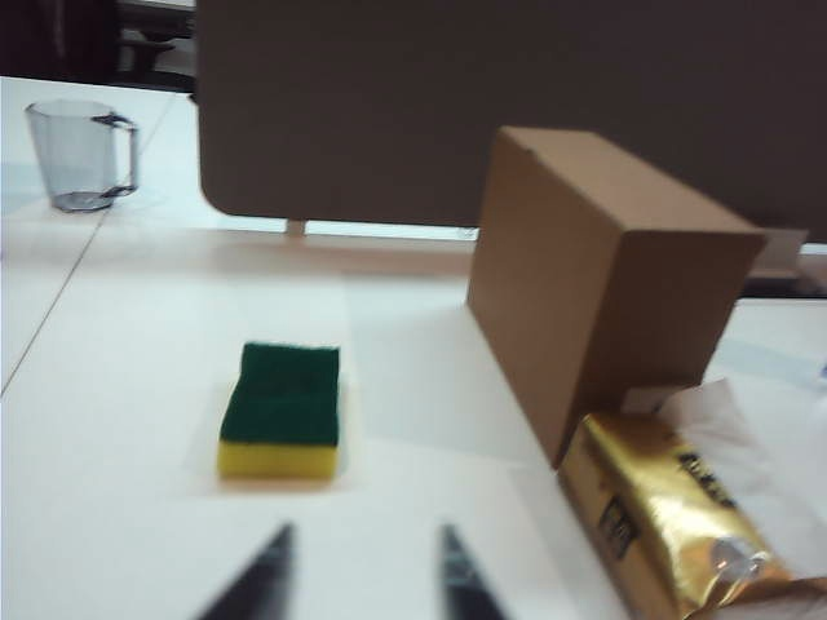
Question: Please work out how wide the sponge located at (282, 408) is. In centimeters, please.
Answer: ~6.8 cm

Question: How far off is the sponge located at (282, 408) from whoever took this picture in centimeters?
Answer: ~37.3 cm

